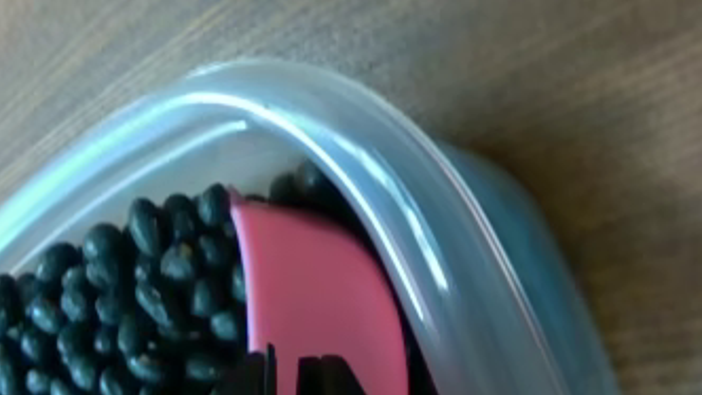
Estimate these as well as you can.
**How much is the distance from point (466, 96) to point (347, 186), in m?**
0.076 meters

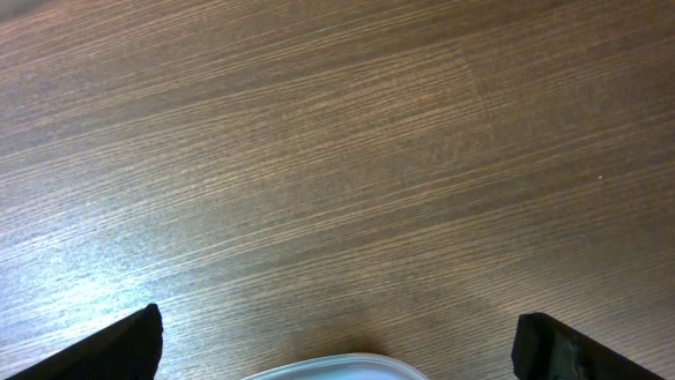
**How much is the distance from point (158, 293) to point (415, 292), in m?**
0.172 meters

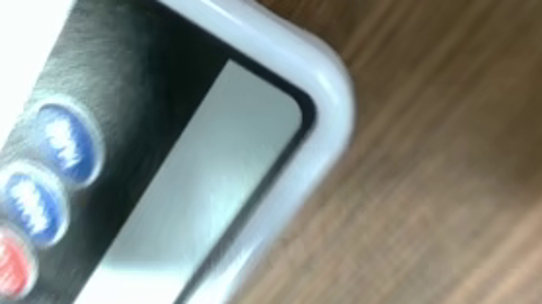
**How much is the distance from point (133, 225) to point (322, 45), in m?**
0.044 meters

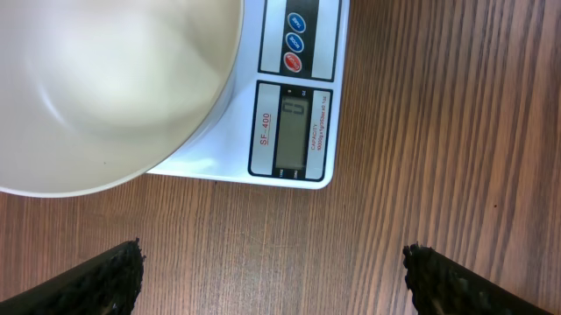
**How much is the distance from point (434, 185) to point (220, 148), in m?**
0.168 meters

